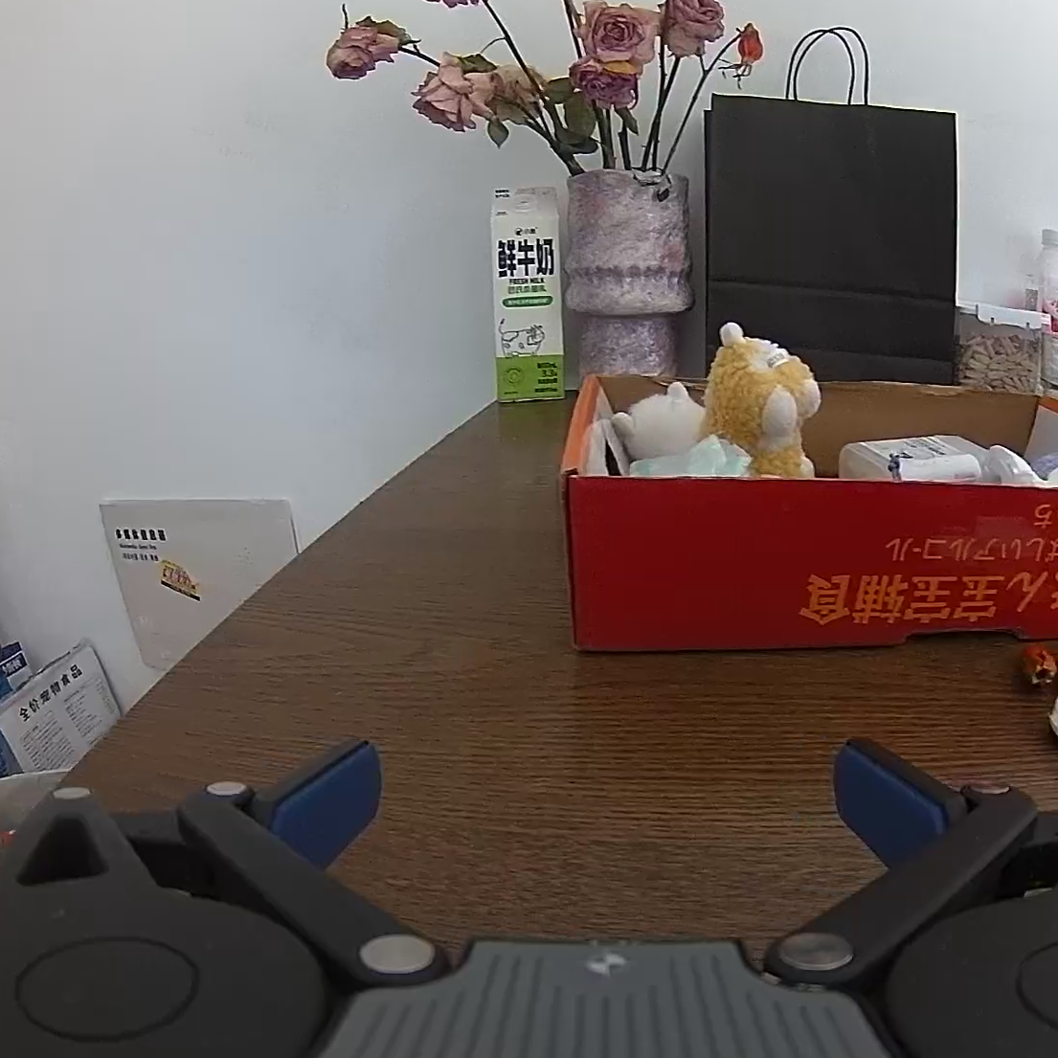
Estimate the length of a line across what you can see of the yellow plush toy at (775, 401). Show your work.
Real size ≈ 6.0 cm
Edge pixels: (705, 395), (818, 406)
Apparent size = sqrt((818 - 705)^2 + (406 - 395)^2) = 114 px
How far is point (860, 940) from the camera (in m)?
0.061
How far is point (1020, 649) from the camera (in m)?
0.268
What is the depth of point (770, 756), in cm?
22.0
